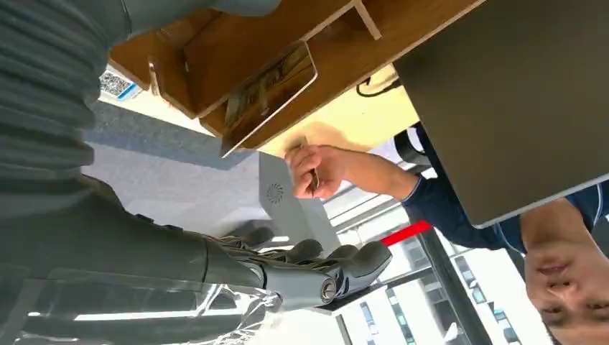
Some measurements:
Q: The spot at x=372, y=48 — depth?
A: roughly 15.4 cm
Q: Is the spot at x=574, y=159 nearer the camera than the card near x=268, y=93, or is it the reverse?
A: the card near x=268, y=93
Q: The spot at x=205, y=200 vs the spot at x=392, y=185, which is nearer the lens?
A: the spot at x=392, y=185
Q: Compute the depth of the spot at x=528, y=82 in camera coordinates.
A: roughly 21.7 cm
Q: is the spot at x=532, y=20 closer than 40 cm to the camera
(yes/no)
A: yes
